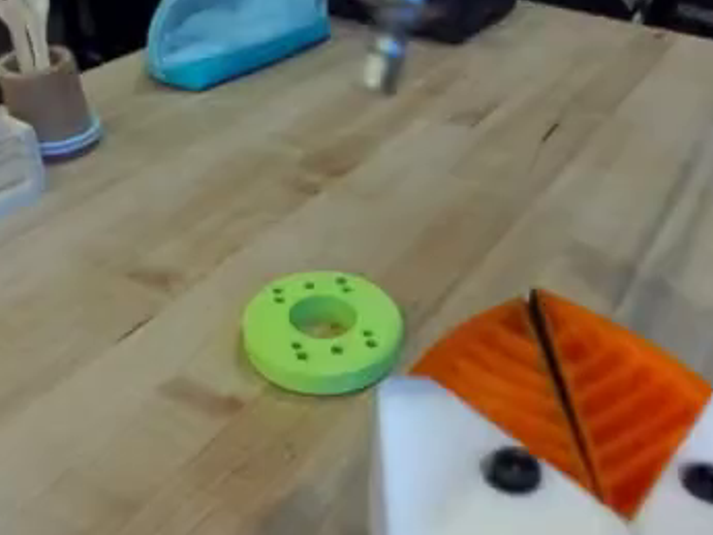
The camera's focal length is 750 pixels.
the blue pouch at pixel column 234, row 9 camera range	71.8 cm
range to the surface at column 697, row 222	54.8 cm
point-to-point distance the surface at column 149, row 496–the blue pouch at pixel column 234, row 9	51.6 cm
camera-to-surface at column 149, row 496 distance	33.8 cm
